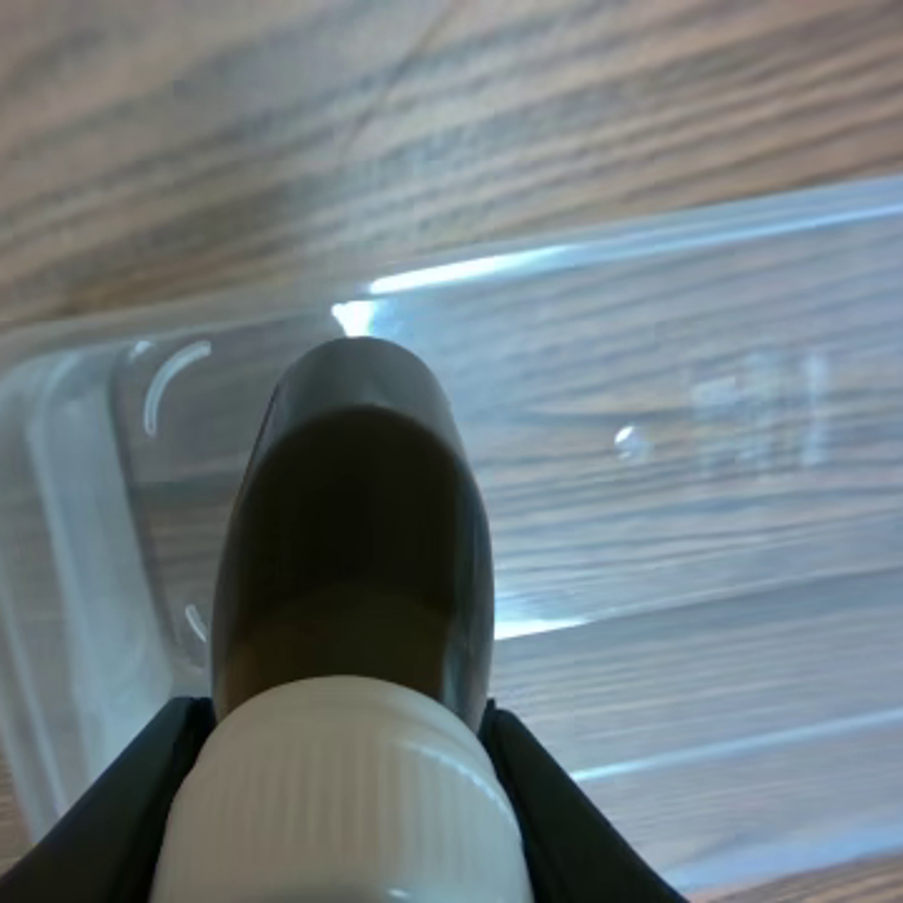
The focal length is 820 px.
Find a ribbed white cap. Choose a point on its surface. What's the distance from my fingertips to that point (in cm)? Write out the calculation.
Where the fingertips would meet: pixel (328, 741), depth ≈ 9.5 cm
Ribbed white cap: pixel (342, 798), depth ≈ 6.4 cm
Ahead = object depth - fingertip depth = 6.4 - 9.5 = -3.1 cm
Right of the fingertips ≈ 0.1 cm
Down from the fingertips ≈ -0.6 cm
Straight-line distance = √(ahead² + right² + down²) = √((-3.1)² + 0.1² + (-0.6)²) = 3.2 cm
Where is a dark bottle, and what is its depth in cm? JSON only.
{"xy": [352, 580], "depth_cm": 9.2}
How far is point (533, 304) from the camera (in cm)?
23.6
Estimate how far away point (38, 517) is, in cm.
24.0
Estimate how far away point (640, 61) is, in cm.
22.3
